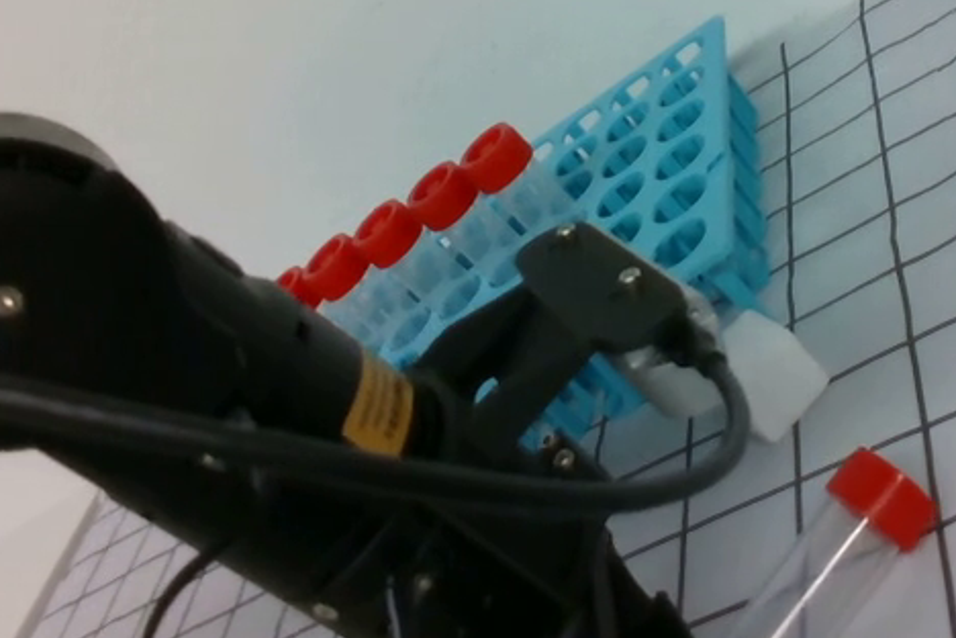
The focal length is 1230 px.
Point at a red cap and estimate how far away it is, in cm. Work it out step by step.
Location: (873, 489)
Edges: (842, 464), (927, 531)
Size in pixels = sqrt((927 - 842)**2 + (531 - 464)**2) = 108 px
Real size ~ 2.9 cm
Depth = focal length * real size / size in pixels = 1230 * 2.9 / 108 = 33.0 cm
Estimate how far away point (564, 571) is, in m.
0.285
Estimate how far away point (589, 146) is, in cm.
55.5
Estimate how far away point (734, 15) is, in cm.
59.3
